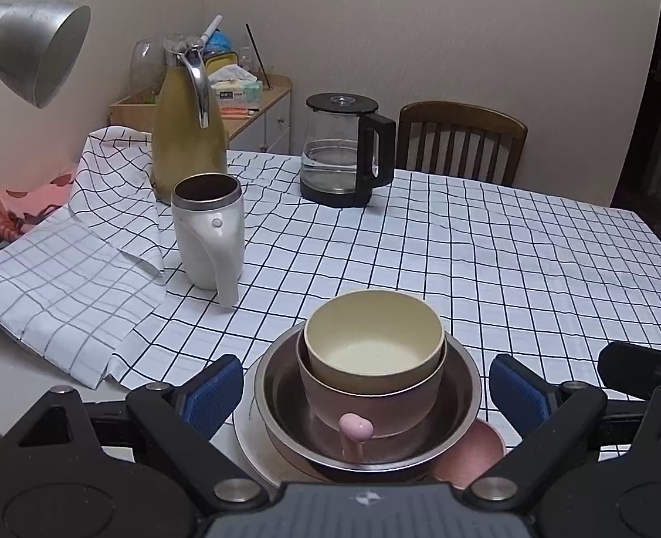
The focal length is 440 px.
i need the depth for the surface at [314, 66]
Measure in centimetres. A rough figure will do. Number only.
141
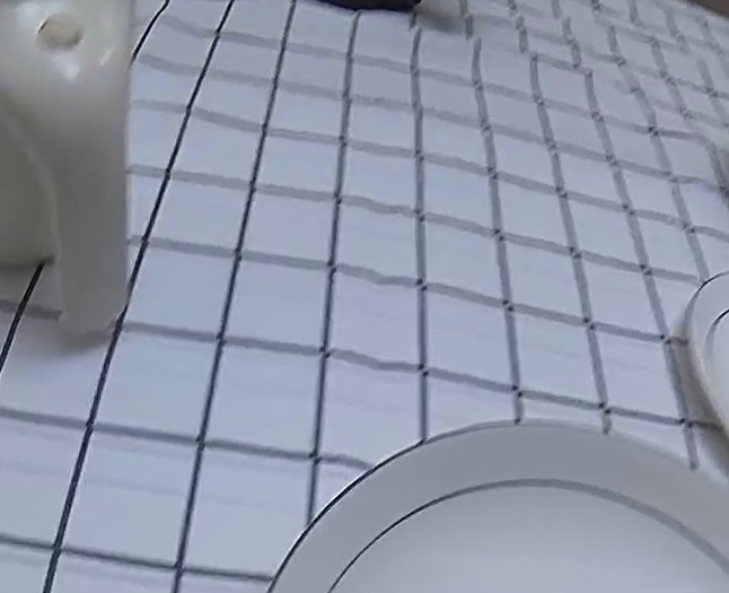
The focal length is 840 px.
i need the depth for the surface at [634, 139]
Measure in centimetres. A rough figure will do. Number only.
49
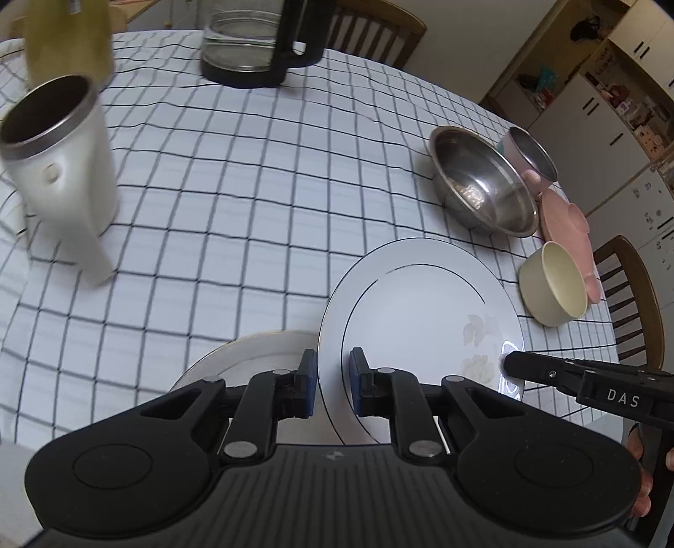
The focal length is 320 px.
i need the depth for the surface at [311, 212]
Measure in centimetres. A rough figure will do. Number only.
31
